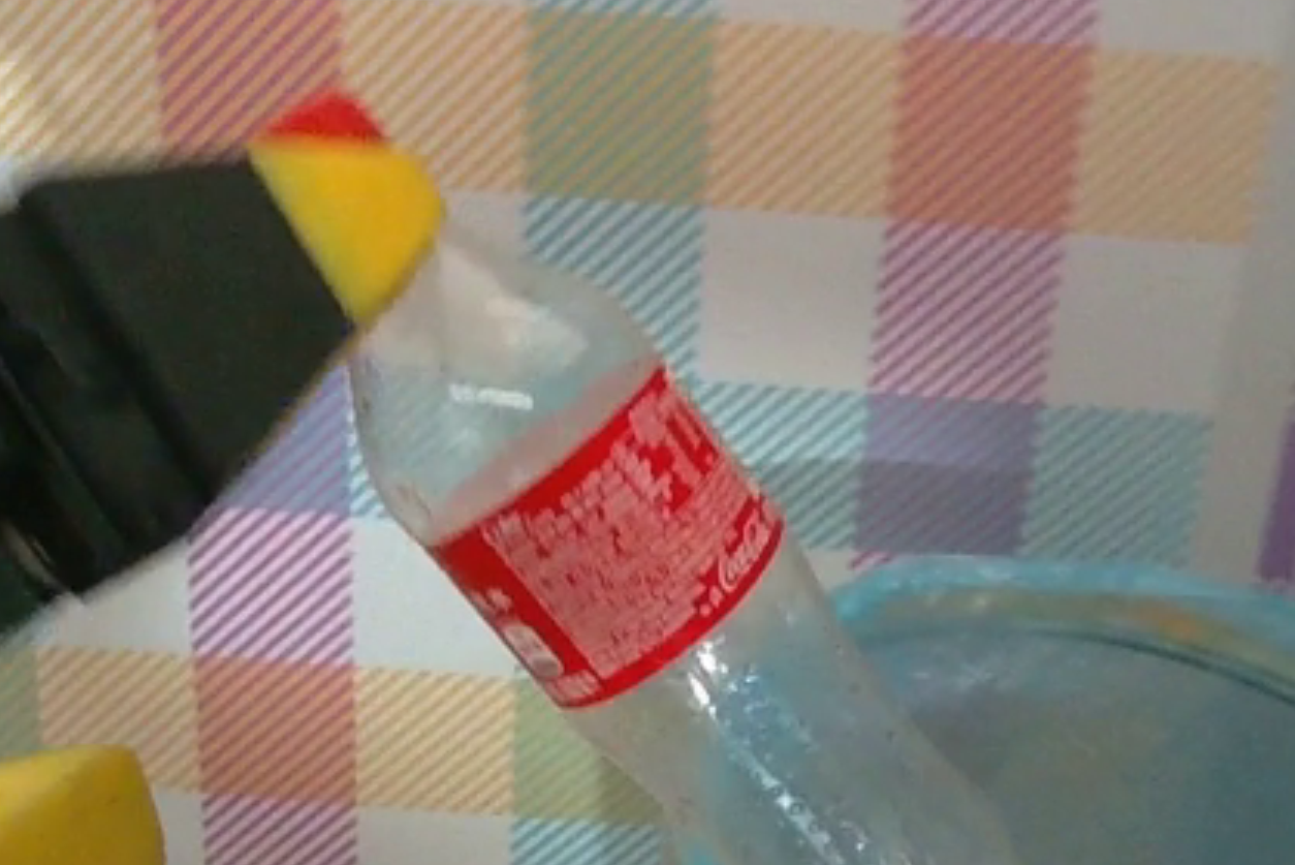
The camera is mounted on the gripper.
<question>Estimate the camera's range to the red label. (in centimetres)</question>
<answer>23.1cm.</answer>
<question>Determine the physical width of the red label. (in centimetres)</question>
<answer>5.6cm.</answer>
